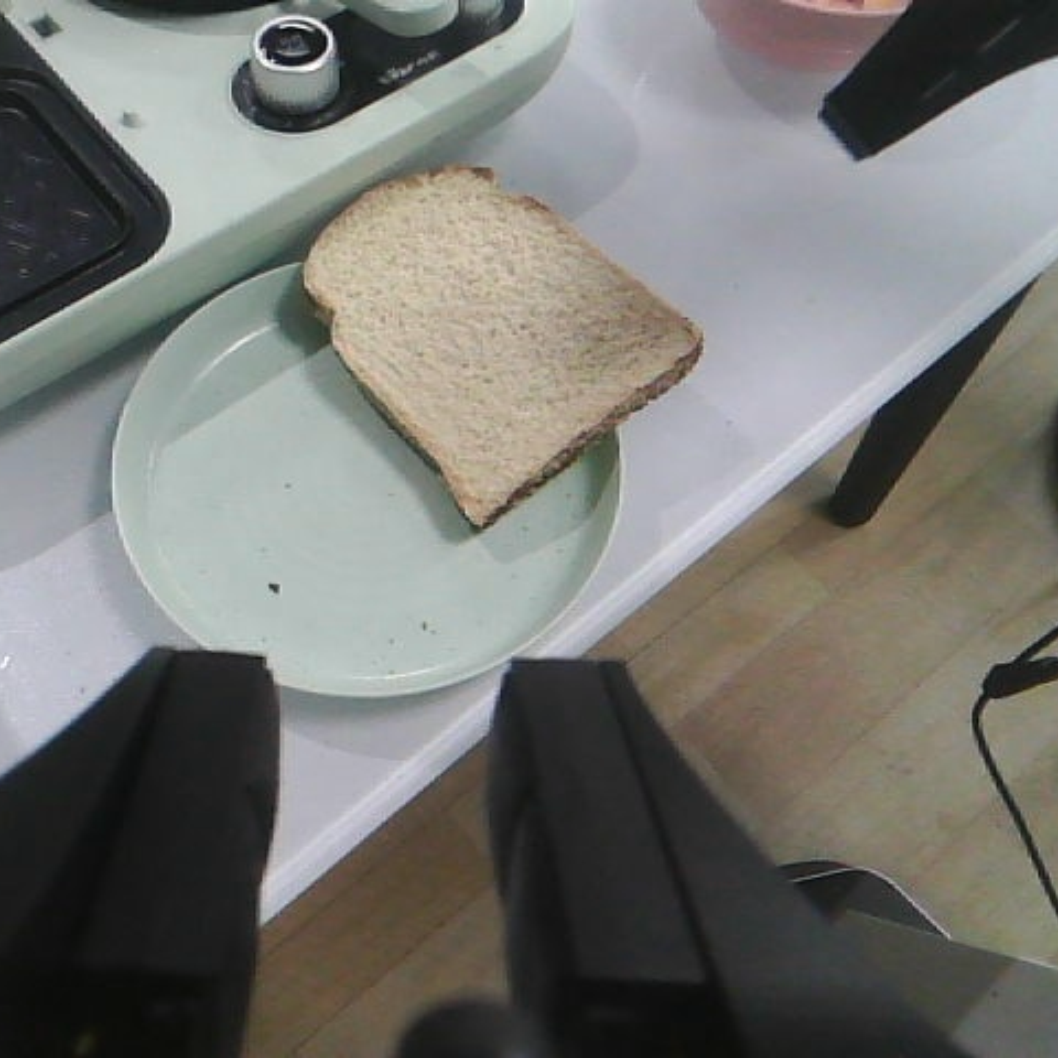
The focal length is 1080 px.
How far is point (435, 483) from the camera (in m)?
0.41
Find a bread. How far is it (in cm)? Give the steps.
Location: (503, 342)
Edges: (378, 404), (583, 237)
Apparent span = √((583 - 378)² + (404 - 237)²) = 264 px
Actual span ≈ 10.6 cm
Distance from the camera = focal length × actual span / apparent span = 1080 × 10.6 / 264 = 43.4 cm
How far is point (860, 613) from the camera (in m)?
1.24
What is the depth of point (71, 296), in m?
0.38
